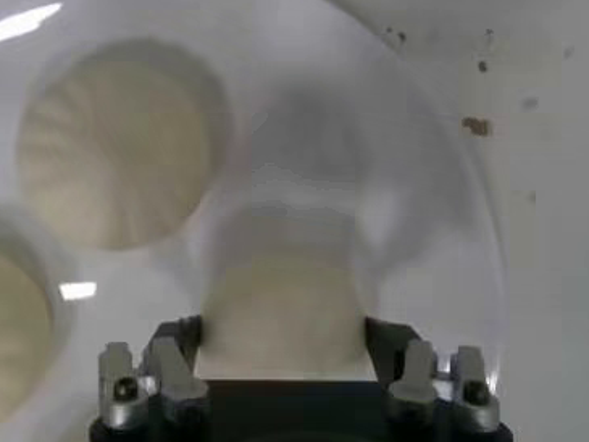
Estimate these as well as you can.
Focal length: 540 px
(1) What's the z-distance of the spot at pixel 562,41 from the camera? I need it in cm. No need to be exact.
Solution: 28cm
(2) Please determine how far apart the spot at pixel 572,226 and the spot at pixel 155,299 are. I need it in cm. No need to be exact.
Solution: 22cm
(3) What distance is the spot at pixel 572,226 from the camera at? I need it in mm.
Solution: 288mm
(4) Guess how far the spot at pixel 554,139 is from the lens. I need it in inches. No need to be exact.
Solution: 11in
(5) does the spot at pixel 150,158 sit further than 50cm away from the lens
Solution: no
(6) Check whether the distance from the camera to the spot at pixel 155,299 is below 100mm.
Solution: no
